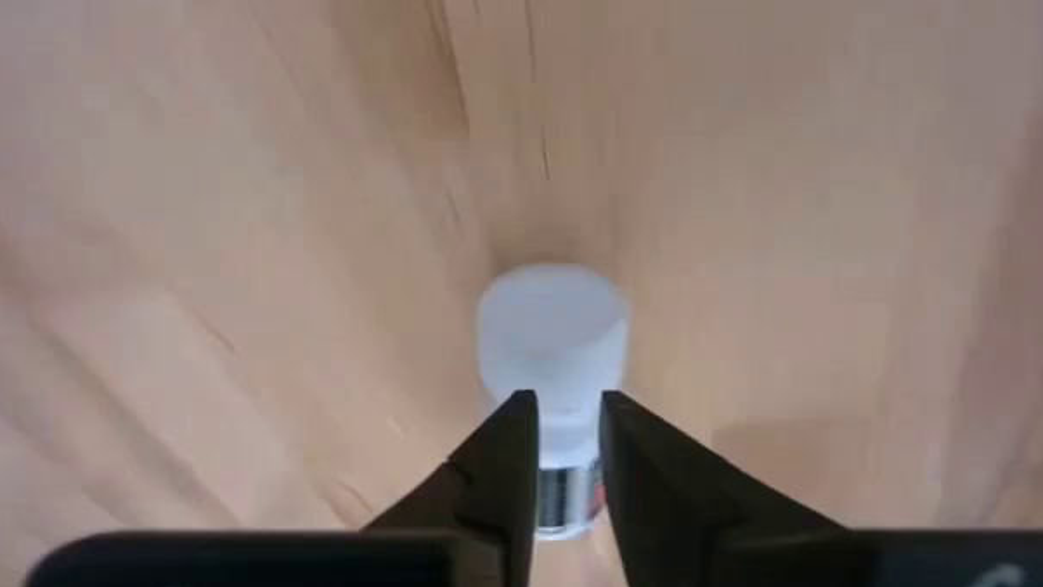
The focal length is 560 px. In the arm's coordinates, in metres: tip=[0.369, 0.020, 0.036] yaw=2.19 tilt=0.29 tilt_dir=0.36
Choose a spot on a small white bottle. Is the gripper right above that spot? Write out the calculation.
Small white bottle: at (553, 309)
Where the gripper would land: (573, 394)
Offset right in the picture ≈ -0.005 m
Offset up in the picture ≈ 0.008 m
Picture right, in the arm's axes = (cos(yaw), sin(yaw)) = (cos(2.19), sin(2.19)) = (-0.580, 0.814)
Picture up, in the arm's axes = (-sin(yaw), cos(yaw)) = (-0.814, -0.580)
Move = offset right · picture right + offset up · picture up = -0.005 · (-0.580, 0.814) + 0.008 · (-0.814, -0.580) = (-0.004, -0.009) m
New position = tip + move = (0.369, 0.020) + (-0.004, -0.009) = (0.365, 0.011) m
Distance to move = √((-0.004)² + (-0.009)²) = 0.010 m
Lined up (within 0.02 m)? 0.010 < 0.02, so yes
